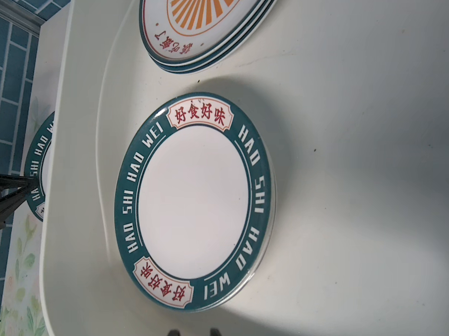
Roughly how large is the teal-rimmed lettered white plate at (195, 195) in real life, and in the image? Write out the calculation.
Physical span: about 17.3 cm
Edges: (177, 309), (213, 94)
Apparent span = sqrt((213 - 177)^2 + (309 - 94)^2) = 218 px
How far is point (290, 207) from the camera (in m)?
0.191
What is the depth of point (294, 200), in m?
0.190
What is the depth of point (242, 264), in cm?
18.2
